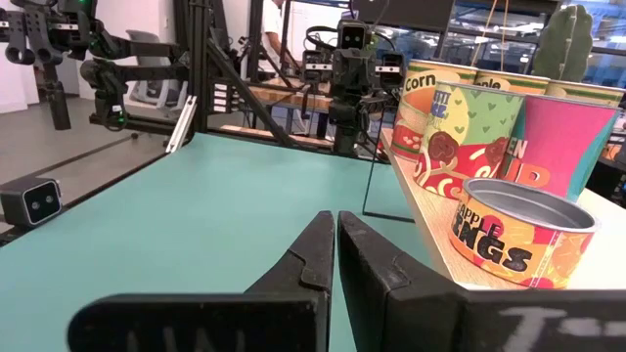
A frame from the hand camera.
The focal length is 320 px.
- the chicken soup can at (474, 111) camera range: 22.1 centimeters
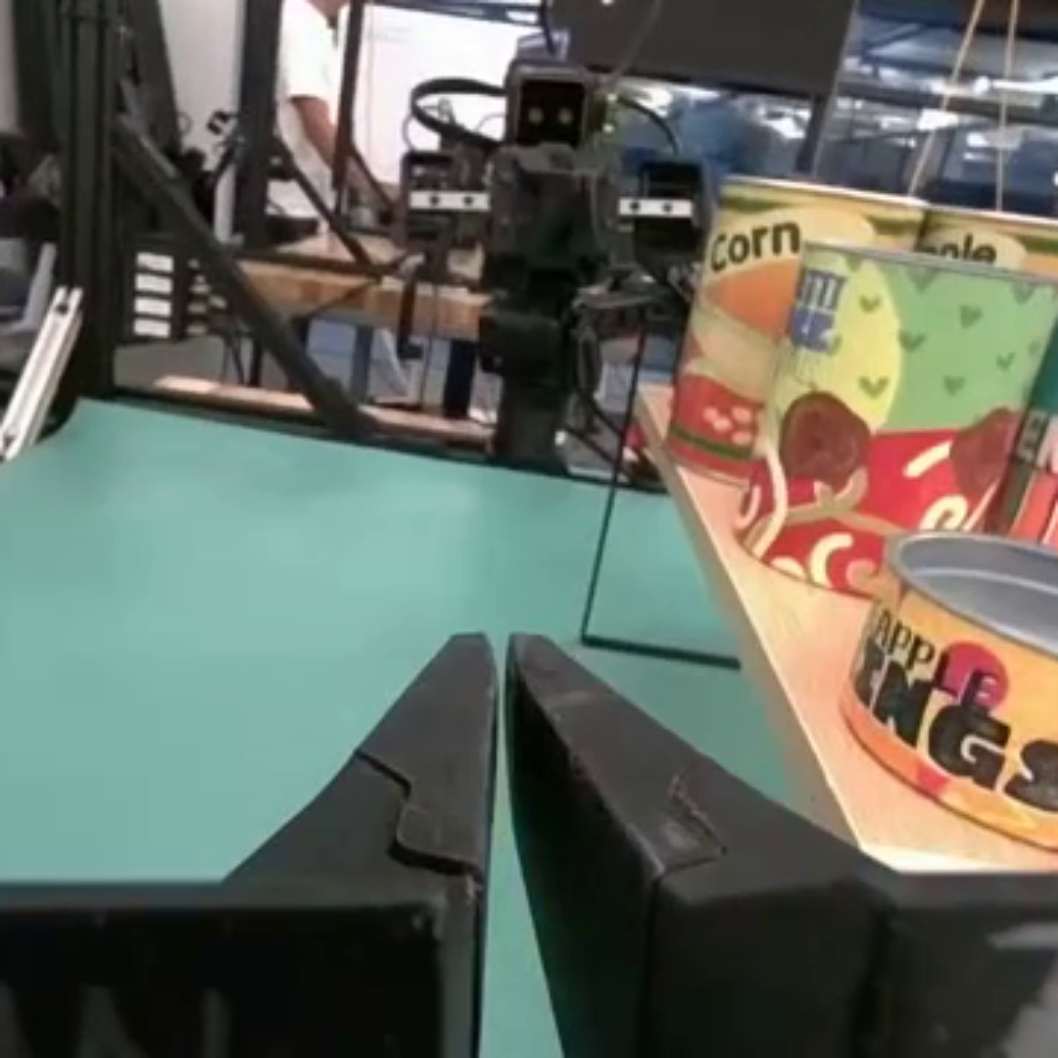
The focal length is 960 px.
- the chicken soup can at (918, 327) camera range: 22.0 centimeters
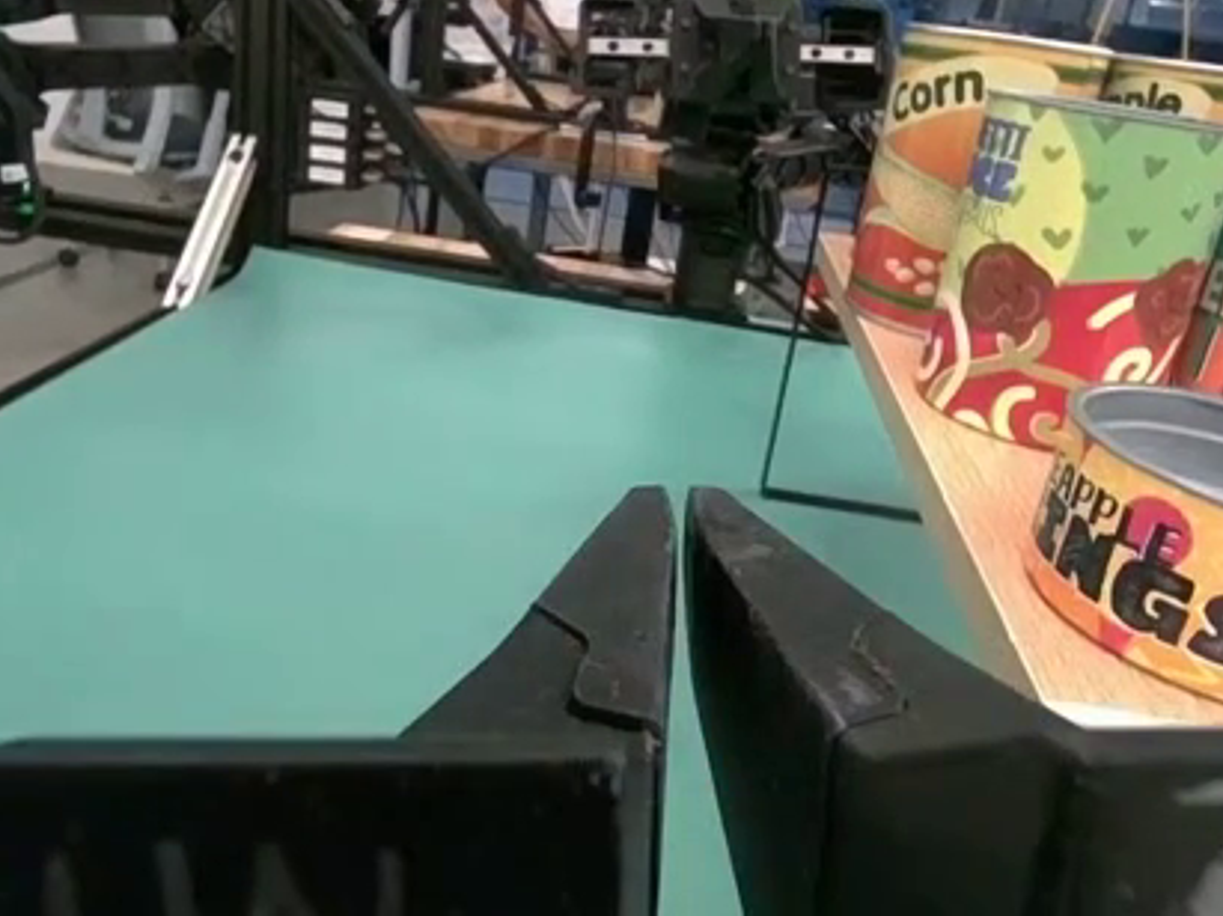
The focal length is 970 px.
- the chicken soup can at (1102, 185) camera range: 22.1 centimeters
